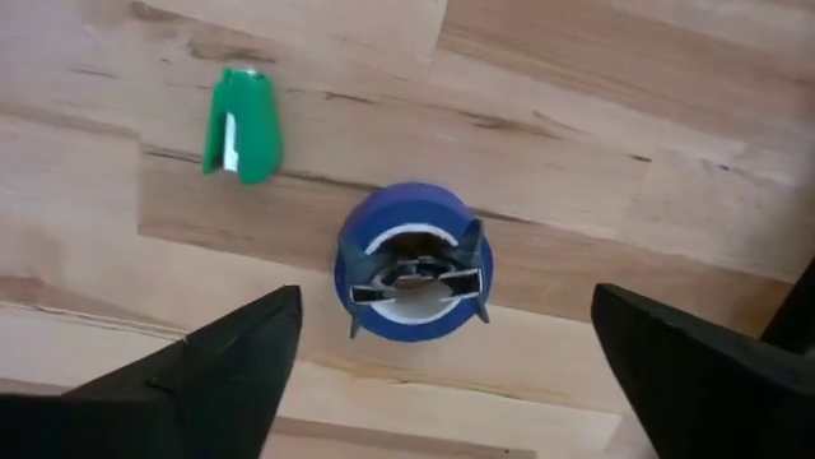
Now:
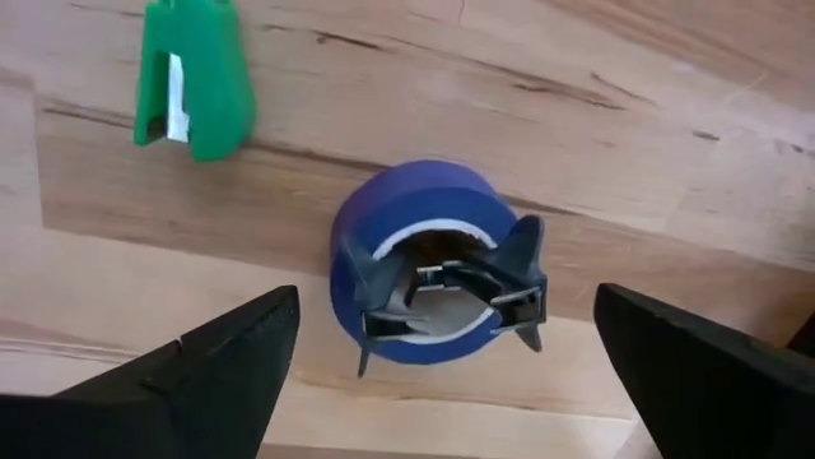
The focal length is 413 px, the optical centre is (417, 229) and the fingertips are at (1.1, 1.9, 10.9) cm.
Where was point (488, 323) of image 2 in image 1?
[455, 304]
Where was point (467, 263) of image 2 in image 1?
[436, 257]
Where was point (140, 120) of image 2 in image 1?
[206, 157]
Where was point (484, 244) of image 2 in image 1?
[449, 242]
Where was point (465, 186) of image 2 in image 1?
[432, 199]
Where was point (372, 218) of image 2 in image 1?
[364, 223]
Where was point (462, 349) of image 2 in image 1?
[441, 330]
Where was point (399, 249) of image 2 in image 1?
[386, 247]
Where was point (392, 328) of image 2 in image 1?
[370, 295]
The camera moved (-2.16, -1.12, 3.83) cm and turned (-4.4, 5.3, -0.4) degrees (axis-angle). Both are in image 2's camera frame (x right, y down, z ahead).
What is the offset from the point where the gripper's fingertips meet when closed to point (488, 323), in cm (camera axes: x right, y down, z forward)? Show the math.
In image 1: (455, 304)
Lens distortion: small
Corrected for the turn = (455, 304) rotated by (4.4, -5.3, 0.4) degrees = (416, 271)
Disparity in x = 416 - 488 = -72 px
Pixels from centre = 416 - 417 = -1 px
Depth = (focal length * move right - pixels from centre * move ahead) / disparity = (413 * (-2.16) - (-1) * 3.83) / (-72) = (-892.08 - (-3.83)) / (-72) = -888.25 / (-72) = 12.3 cm
Right of the camera = (x - centre x) * depth / focal length = (488 - 417) * 12.3 / 413 = 2.1 cm
Down from the camera = (y - centre y) * depth / focal length = (323 - 229) * 12.3 / 413 = 2.8 cm
From the fingertips = (right, down, depth) - fingertips = (2.1, 2.8, 12.3) - (1.1, 1.9, 10.9) = (1.0, 0.9, 1.4) cm
If I closed now, would that point be between the fingertips? maybe
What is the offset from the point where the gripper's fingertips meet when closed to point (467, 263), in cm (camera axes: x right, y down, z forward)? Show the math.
In image 1: (436, 257)
Lens distortion: small
Corrected for the turn = (436, 257) rotated by (4.4, -5.3, 0.4) degrees = (398, 225)
Disparity in x = 398 - 467 = -69 px
Pixels from centre = 398 - 417 = -19 px
Depth = (focal length * move right - pixels from centre * move ahead) / disparity = (413 * (-2.16) - (-19) * 3.83) / (-69) = (-892.08 - (-72.77)) / (-69) = -819.31 / (-69) = 11.9 cm
Right of the camera = (x - centre x) * depth / focal length = (467 - 417) * 11.9 / 413 = 1.4 cm
Down from the camera = (y - centre y) * depth / focal length = (263 - 229) * 11.9 / 413 = 1.0 cm
From the fingertips = (right, down, depth) - fingertips = (1.4, 1.0, 11.9) - (1.1, 1.9, 10.9) = (0.3, -0.9, 1.0) cm
If I closed now, would that point be between the fingertips? maybe
